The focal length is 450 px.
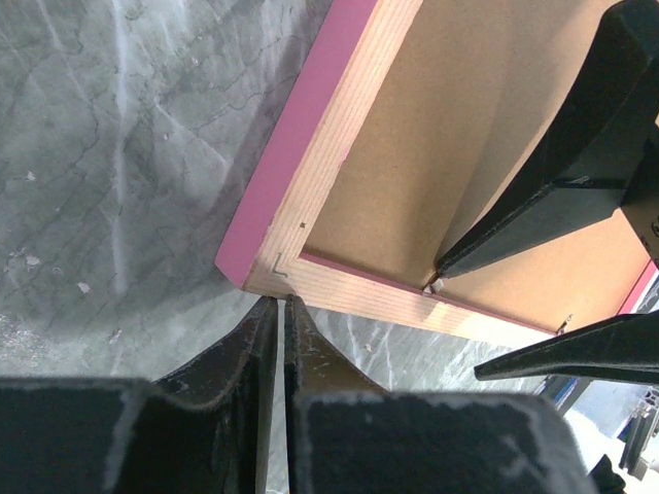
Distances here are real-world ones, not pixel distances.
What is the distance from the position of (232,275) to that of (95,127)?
0.186ft

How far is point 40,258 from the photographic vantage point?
112 mm

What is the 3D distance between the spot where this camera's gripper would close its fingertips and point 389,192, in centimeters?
5.9

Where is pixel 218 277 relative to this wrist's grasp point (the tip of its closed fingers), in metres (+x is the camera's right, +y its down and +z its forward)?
(-0.021, -0.008, 0.002)

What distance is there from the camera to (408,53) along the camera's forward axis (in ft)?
0.490

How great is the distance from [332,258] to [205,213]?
0.168 feet

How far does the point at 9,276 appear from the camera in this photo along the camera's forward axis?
109mm

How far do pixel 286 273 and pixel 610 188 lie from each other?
0.404 feet

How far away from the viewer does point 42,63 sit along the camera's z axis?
0.314 feet

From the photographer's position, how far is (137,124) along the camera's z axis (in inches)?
4.47

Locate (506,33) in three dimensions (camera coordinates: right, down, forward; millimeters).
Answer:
(68, -83, 177)

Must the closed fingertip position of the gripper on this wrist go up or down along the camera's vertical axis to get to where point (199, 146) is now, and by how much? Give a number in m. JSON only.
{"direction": "up", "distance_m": 0.048}

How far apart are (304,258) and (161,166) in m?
0.053

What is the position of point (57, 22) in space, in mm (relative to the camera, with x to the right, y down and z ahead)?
(-61, -50, 94)

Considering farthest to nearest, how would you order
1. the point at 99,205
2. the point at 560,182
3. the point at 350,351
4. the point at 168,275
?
the point at 350,351 > the point at 560,182 > the point at 168,275 > the point at 99,205

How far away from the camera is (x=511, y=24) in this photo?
177mm

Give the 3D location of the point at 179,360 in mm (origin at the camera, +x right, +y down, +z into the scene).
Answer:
(-53, 40, 154)

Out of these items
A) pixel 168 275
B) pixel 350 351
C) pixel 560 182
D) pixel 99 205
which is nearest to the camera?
pixel 99 205

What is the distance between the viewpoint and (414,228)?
189 mm

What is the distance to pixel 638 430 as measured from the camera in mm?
894

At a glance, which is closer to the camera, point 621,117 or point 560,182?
point 621,117

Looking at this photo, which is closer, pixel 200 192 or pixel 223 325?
pixel 200 192

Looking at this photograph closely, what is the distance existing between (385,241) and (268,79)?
79 mm

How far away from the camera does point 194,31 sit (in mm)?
113

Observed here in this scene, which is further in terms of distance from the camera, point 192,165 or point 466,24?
point 466,24

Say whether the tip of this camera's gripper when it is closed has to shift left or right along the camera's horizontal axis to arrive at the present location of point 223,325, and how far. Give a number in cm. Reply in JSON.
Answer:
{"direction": "left", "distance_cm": 2.2}

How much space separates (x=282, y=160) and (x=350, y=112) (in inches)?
0.97
